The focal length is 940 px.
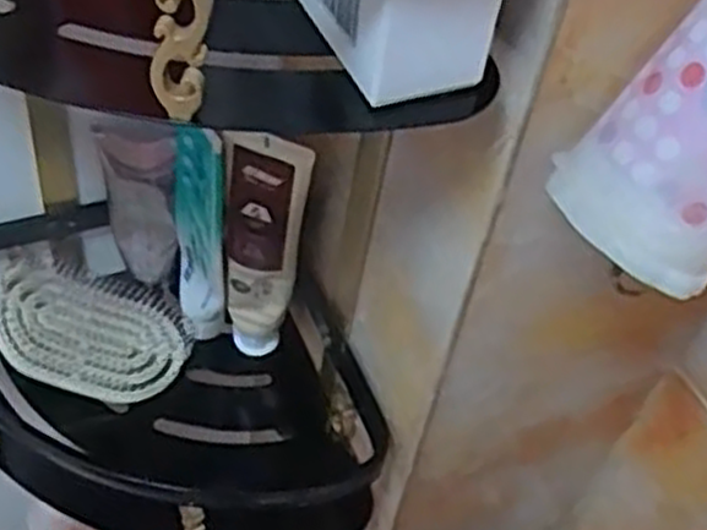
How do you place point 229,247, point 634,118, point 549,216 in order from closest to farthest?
point 634,118 < point 549,216 < point 229,247

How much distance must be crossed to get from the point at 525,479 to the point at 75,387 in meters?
0.271

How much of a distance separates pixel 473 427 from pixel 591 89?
221 mm

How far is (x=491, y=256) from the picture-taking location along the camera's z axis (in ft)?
1.203

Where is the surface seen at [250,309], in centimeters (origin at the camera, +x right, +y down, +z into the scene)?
(-6.1, 2.5, 54.5)

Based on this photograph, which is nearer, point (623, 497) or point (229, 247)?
point (229, 247)

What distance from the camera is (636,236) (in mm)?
293

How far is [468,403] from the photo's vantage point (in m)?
0.457

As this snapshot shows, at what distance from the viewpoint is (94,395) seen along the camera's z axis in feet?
1.737

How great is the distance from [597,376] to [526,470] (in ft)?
0.338

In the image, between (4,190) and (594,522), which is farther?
(594,522)

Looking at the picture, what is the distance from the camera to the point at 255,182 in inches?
18.21

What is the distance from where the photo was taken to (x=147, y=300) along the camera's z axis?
57.8 cm

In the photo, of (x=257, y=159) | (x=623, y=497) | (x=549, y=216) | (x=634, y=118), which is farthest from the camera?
(x=623, y=497)

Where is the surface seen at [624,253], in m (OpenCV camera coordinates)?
(0.083, -0.004, 0.297)

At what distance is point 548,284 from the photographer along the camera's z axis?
1.307 feet

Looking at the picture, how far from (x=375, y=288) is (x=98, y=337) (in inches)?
6.99

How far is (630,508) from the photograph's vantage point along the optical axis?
2.057ft

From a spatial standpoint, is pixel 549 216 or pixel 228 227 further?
pixel 228 227

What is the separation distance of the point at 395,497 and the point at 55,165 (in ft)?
1.034

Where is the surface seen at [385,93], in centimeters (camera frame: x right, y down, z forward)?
(0.9, -5.0, 27.3)

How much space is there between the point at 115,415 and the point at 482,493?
0.220m

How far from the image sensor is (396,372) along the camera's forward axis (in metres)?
0.466
